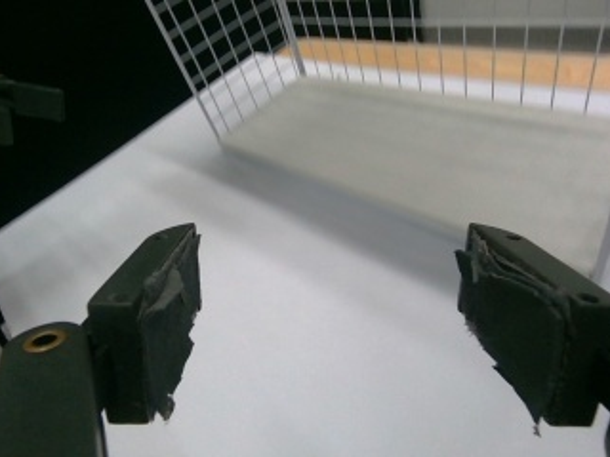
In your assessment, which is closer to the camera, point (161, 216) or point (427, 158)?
point (427, 158)

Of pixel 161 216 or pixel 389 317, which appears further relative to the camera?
pixel 161 216

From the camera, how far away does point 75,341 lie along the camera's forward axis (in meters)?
0.066

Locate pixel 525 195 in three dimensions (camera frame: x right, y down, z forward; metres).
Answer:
(0.157, -0.024, 0.298)

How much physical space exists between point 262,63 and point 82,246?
380mm

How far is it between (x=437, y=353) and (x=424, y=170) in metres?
0.156

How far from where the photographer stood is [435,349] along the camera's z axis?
0.842 ft

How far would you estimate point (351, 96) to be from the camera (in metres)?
0.467

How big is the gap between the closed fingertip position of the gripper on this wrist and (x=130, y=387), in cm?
5.9

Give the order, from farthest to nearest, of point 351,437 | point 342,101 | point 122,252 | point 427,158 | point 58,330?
point 342,101
point 122,252
point 427,158
point 351,437
point 58,330

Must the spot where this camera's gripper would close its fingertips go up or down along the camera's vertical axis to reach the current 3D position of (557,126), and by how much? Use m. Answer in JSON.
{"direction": "up", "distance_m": 0.088}

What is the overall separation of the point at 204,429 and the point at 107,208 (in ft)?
1.038

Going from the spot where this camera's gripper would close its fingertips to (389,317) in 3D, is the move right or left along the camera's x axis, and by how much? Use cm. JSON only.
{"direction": "right", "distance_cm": 5.1}

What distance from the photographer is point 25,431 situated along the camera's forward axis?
0.050m

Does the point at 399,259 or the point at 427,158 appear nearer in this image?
the point at 399,259

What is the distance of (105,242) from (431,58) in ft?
1.400

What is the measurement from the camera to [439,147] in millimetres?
361

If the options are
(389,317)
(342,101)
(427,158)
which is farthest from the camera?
(342,101)

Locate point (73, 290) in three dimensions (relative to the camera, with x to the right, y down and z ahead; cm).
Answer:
(-22.6, 6.0, 39.7)

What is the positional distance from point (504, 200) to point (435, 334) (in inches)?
4.41

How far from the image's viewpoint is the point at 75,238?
0.458m

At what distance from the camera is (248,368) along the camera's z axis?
28.5cm

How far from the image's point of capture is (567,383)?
0.069 meters

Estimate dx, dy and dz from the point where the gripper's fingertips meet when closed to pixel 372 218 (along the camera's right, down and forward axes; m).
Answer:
(0.050, -0.015, 0.237)

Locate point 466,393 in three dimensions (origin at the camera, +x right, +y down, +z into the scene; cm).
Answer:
(9.1, 9.3, 23.5)

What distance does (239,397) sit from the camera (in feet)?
0.895

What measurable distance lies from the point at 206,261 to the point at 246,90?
318 millimetres
